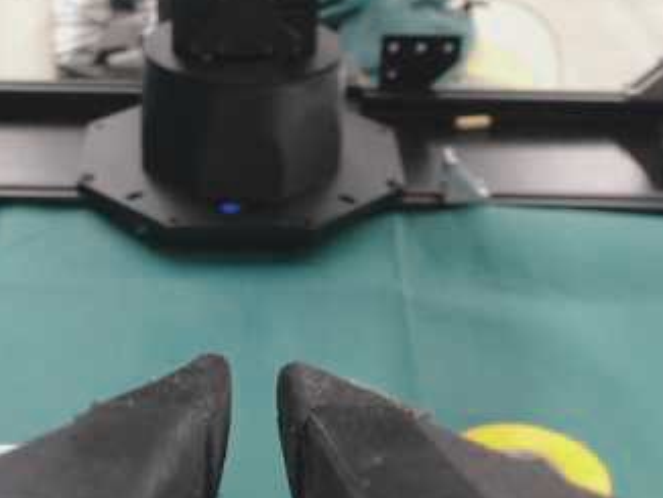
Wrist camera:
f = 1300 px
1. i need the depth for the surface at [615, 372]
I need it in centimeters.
68.1 cm
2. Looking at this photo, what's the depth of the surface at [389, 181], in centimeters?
84.2 cm
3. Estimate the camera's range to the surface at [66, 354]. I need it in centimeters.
66.5 cm
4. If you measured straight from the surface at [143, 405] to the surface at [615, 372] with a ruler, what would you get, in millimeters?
572 mm
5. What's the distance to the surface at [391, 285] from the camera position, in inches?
29.5 in
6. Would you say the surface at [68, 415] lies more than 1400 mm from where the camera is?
no
